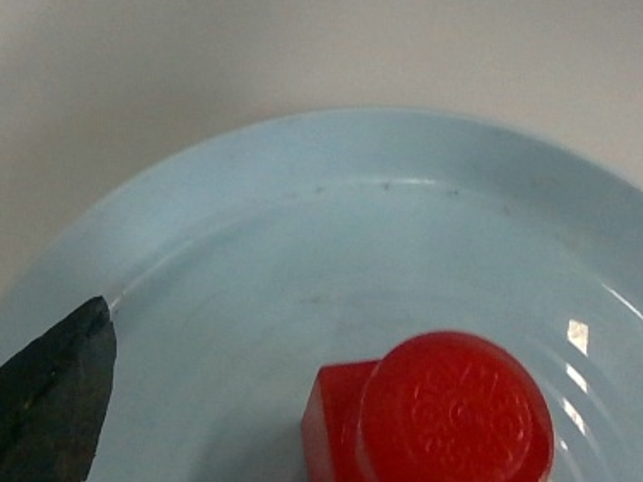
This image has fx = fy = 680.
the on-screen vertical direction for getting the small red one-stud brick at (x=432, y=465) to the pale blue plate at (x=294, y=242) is up
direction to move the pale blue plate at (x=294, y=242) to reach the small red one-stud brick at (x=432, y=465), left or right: right
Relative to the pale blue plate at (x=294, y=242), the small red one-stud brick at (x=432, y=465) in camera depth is closer.
